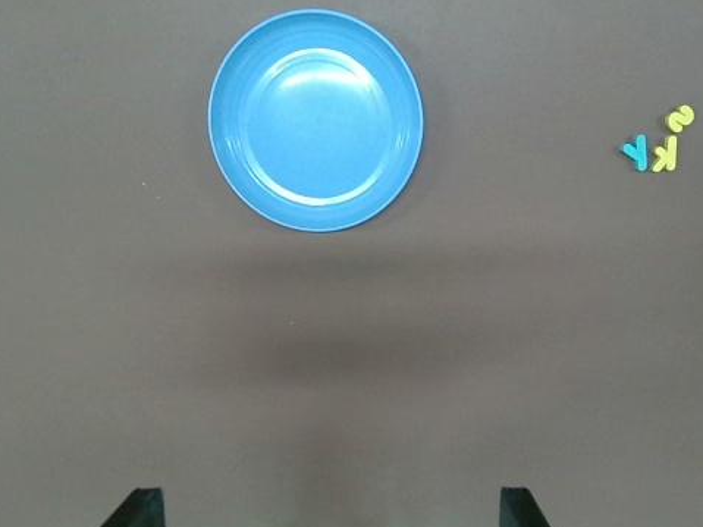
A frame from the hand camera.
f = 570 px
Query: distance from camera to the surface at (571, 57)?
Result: 533 millimeters
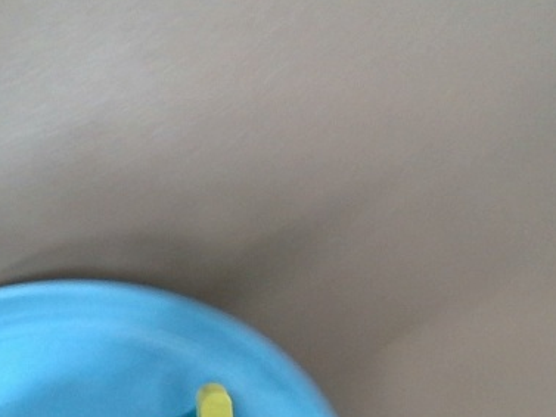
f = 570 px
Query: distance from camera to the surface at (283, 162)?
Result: 205 millimeters
